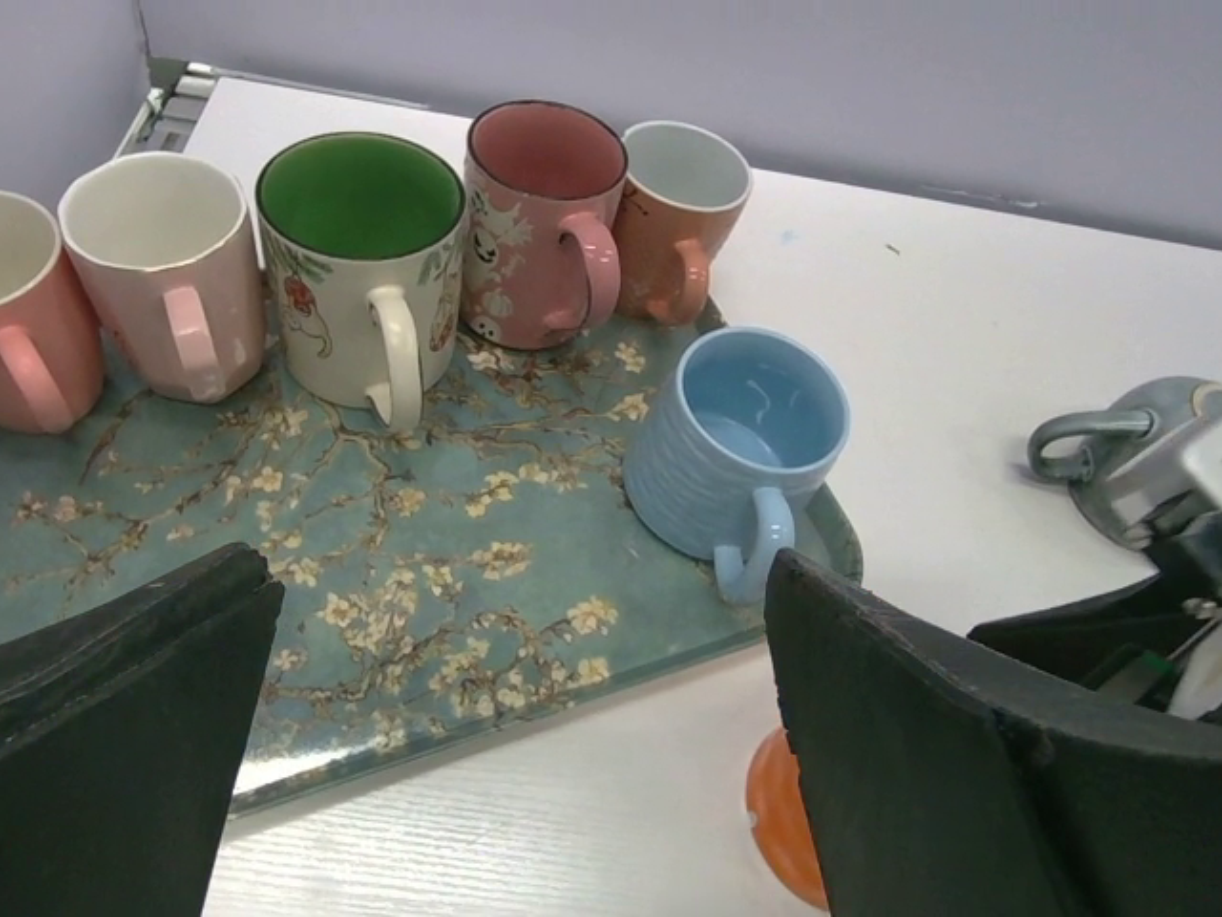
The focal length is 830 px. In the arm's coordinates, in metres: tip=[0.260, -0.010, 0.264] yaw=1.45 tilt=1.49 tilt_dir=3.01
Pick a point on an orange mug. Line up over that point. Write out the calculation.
Orange mug: at (690, 180)
Spot straight below the gripper: (448, 833)
Gap right in the picture ≈ 0.113 m
Gap up in the picture ≈ 0.350 m
Picture right, in the arm's axes = (cos(yaw), sin(yaw)) = (cos(1.45), sin(1.45)) = (0.121, 0.993)
Picture up, in the arm's axes = (-sin(yaw), cos(yaw)) = (-0.993, 0.121)
Move = gap right × picture right + gap up × picture up = 0.113 × (0.121, 0.993) + 0.350 × (-0.993, 0.121) = (-0.334, 0.155) m
New position = tip + move = (0.260, -0.010) + (-0.334, 0.155) = (-0.074, 0.145) m
Distance to move = √((-0.334)² + 0.155²) = 0.368 m
Lined up before the move (within 0.02 m)? 0.368 ≥ 0.02, so no
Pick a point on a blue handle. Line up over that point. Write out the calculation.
Blue handle: at (741, 577)
Spot straight below the gripper: (448, 833)
Gap right in the picture ≈ 0.133 m
Gap up in the picture ≈ 0.115 m
Picture right, in the arm's axes = (cos(yaw), sin(yaw)) = (cos(1.45), sin(1.45)) = (0.121, 0.993)
Picture up, in the arm's axes = (-sin(yaw), cos(yaw)) = (-0.993, 0.121)
Move = gap right × picture right + gap up × picture up = 0.133 × (0.121, 0.993) + 0.115 × (-0.993, 0.121) = (-0.098, 0.146) m
New position = tip + move = (0.260, -0.010) + (-0.098, 0.146) = (0.162, 0.136) m
Distance to move = √((-0.098)² + 0.146²) = 0.176 m
Lined up before the move (within 0.02 m)? 0.176 ≥ 0.02, so no
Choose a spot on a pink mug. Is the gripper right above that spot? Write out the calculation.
Pink mug: at (545, 170)
Spot straight below the gripper: (448, 833)
Gap right in the picture ≈ 0.024 m
Gap up in the picture ≈ 0.328 m
Picture right, in the arm's axes = (cos(yaw), sin(yaw)) = (cos(1.45), sin(1.45)) = (0.121, 0.993)
Picture up, in the arm's axes = (-sin(yaw), cos(yaw)) = (-0.993, 0.121)
Move = gap right × picture right + gap up × picture up = 0.024 × (0.121, 0.993) + 0.328 × (-0.993, 0.121) = (-0.323, 0.064) m
New position = tip + move = (0.260, -0.010) + (-0.323, 0.064) = (-0.063, 0.054) m
Distance to move = √((-0.323)² + 0.064²) = 0.329 m
Lined up (within 0.02 m)? 0.329 ≥ 0.02, so no
